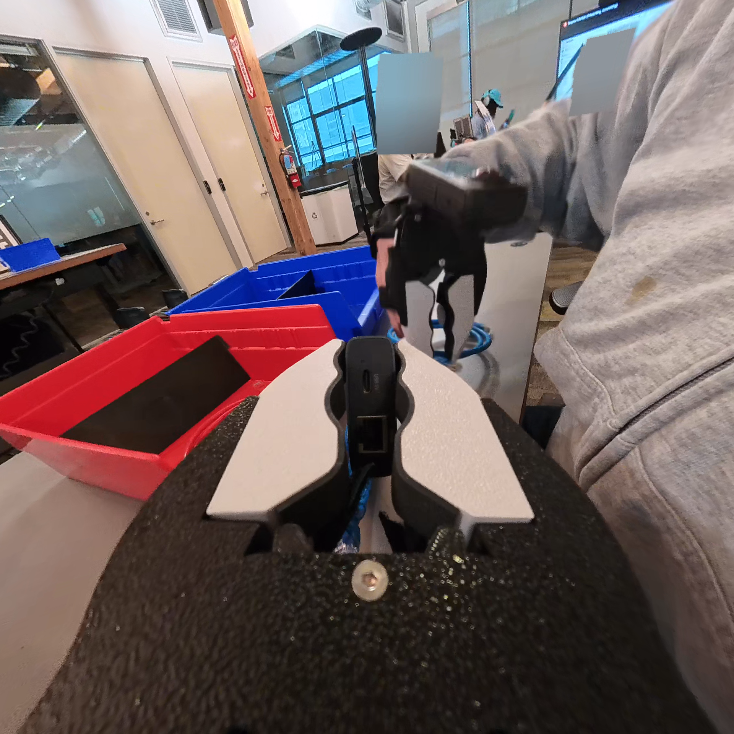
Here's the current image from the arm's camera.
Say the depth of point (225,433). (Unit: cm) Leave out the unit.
8.1
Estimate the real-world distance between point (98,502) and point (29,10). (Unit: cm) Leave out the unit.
470.1
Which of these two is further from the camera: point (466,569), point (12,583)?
point (12,583)
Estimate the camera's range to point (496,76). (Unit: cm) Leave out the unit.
482.2
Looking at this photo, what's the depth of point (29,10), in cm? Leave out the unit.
261.4
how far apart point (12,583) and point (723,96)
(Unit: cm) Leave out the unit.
58.3
